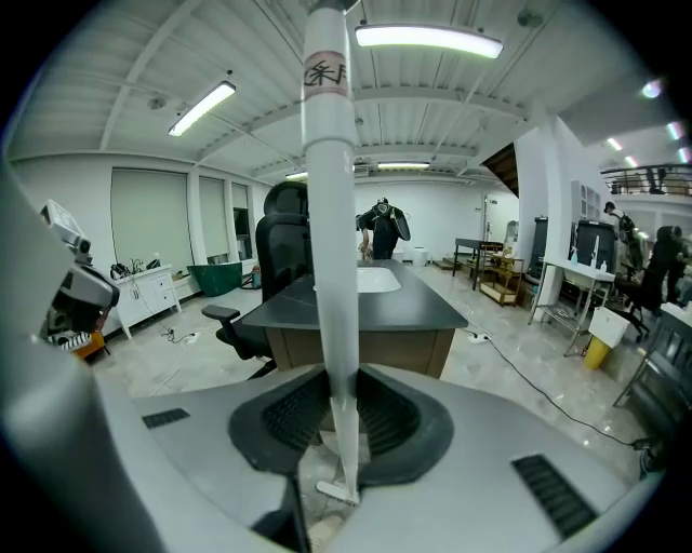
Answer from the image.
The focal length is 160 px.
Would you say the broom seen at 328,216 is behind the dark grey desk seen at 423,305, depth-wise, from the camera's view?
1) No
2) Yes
1) No
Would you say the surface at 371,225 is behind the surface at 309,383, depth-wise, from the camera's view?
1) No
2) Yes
2) Yes
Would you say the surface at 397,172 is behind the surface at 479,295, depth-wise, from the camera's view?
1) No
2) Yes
2) Yes
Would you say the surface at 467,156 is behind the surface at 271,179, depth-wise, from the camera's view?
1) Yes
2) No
2) No
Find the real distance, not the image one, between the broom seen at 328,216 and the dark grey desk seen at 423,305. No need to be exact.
1 foot
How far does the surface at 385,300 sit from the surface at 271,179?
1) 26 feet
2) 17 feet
2) 17 feet
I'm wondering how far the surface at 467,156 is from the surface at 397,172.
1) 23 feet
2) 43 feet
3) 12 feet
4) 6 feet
4) 6 feet
